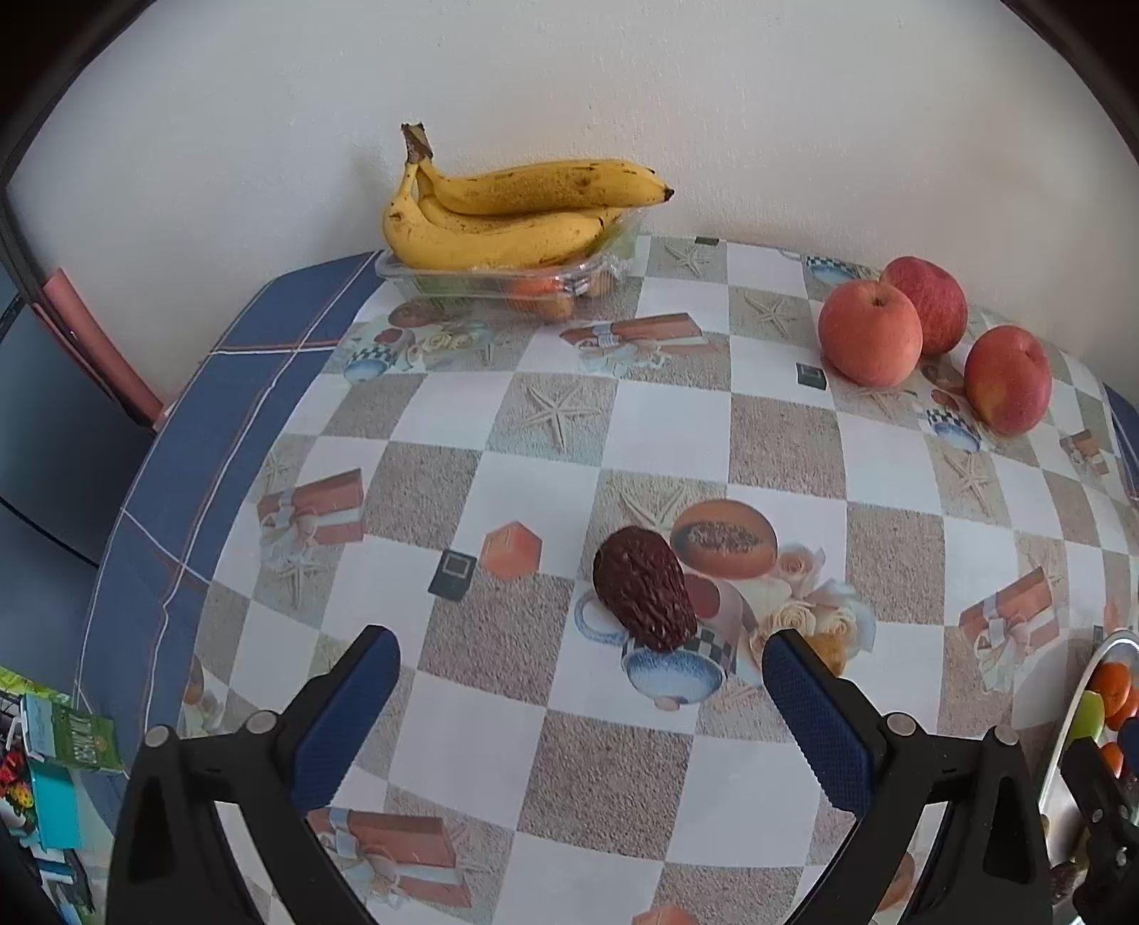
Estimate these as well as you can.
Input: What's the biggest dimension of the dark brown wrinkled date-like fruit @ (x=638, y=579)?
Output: close to 5.4 cm
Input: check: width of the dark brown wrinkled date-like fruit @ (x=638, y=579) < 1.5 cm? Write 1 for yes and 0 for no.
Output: 0
